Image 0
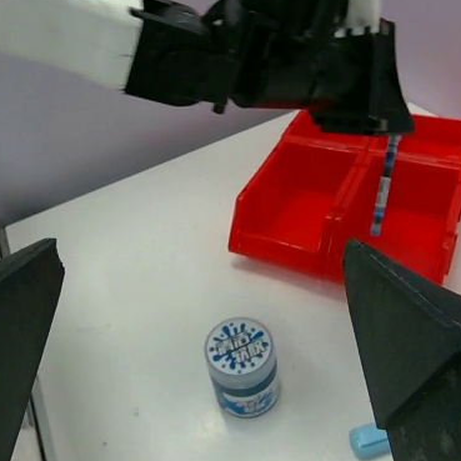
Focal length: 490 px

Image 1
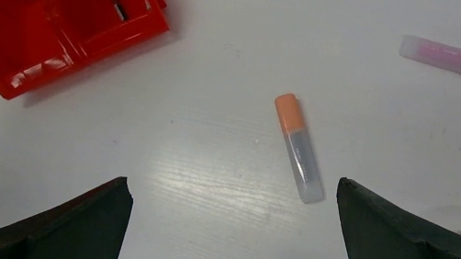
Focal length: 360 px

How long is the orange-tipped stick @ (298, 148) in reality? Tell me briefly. Maybe 11.9 centimetres.
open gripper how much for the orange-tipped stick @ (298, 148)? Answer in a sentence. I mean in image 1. I'd put it at 2.6 centimetres.
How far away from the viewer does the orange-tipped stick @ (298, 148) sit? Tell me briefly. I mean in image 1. Looks like 38.3 centimetres.
